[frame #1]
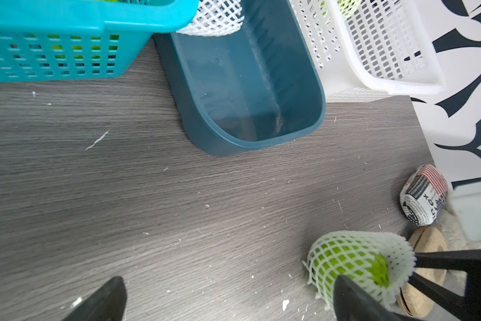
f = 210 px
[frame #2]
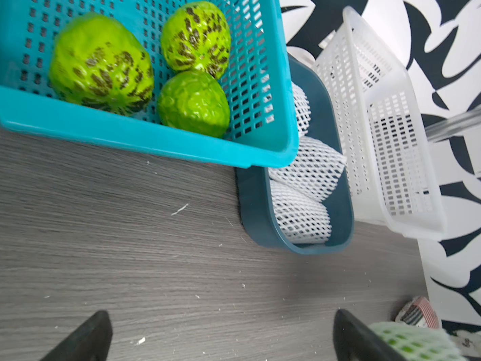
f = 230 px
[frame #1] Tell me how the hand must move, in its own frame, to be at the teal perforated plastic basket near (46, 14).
Left 7.7 cm; up 10.2 cm; forward 4.7 cm.
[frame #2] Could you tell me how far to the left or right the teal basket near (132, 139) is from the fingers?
Left 4.6 cm.
